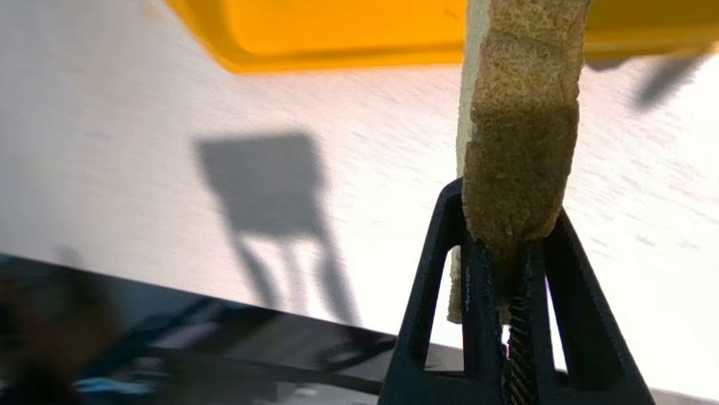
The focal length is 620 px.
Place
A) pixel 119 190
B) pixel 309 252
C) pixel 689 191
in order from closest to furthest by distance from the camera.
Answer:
1. pixel 689 191
2. pixel 309 252
3. pixel 119 190

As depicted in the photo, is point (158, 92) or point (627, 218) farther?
point (158, 92)

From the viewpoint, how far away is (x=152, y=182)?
536 mm

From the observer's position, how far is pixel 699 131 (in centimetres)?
26.1

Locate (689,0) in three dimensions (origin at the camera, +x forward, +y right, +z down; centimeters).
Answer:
(24.4, 13.8, -8.5)

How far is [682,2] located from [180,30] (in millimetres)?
326

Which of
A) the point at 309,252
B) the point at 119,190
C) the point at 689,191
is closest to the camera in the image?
the point at 689,191

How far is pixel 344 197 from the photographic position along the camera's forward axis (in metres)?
0.411

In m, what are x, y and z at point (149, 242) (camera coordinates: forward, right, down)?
(0.578, -0.188, 0.037)

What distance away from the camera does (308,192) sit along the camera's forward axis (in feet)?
1.411

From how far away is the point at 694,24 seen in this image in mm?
245

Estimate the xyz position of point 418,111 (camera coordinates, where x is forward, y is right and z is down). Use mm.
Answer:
(350, 34, -51)

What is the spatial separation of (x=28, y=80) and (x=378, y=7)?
0.396m

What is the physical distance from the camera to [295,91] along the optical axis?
402mm

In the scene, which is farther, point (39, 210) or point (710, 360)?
point (39, 210)

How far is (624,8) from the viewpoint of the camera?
10.25 inches

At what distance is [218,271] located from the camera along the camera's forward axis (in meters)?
0.530

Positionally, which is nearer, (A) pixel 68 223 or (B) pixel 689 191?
(B) pixel 689 191

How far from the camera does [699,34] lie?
241 mm

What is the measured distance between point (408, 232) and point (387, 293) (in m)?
0.056

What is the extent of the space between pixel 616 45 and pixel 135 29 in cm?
34.8

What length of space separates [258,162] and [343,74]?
108 millimetres

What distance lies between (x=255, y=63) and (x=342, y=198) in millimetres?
103
